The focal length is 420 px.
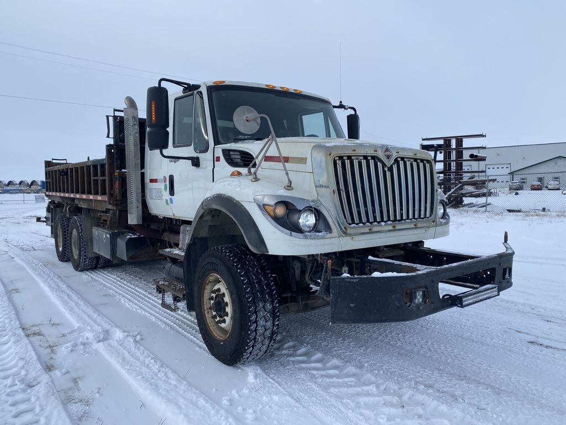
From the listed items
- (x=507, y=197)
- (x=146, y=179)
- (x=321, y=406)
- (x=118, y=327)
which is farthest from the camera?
(x=507, y=197)

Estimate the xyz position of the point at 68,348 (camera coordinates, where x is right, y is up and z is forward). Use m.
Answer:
(-2.08, -1.32, 4.06)

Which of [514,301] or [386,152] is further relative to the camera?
[514,301]

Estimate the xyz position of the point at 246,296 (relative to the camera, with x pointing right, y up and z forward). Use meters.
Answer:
(-0.30, -0.69, 3.45)

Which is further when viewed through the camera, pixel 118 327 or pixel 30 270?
pixel 30 270

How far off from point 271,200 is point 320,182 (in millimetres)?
422

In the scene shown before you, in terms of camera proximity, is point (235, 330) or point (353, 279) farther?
point (235, 330)

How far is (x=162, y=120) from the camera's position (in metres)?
4.09

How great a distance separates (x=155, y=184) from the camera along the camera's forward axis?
18.3 ft

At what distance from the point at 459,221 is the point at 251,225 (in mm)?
10919

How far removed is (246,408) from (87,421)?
3.58 feet

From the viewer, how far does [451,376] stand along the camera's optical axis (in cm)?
347

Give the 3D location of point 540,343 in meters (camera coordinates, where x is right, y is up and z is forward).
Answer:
(2.52, -1.28, 4.10)

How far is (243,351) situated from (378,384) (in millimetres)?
1123

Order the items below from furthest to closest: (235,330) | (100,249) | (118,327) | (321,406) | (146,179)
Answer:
(100,249) > (146,179) > (118,327) > (235,330) > (321,406)

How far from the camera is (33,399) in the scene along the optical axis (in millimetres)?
3145

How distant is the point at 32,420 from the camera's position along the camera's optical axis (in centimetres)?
288

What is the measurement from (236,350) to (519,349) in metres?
2.68

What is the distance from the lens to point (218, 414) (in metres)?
2.91

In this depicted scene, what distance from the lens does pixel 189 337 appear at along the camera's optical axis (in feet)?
14.5

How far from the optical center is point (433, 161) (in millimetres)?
4152

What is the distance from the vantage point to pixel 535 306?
5207 mm

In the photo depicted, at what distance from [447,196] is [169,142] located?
14412 millimetres
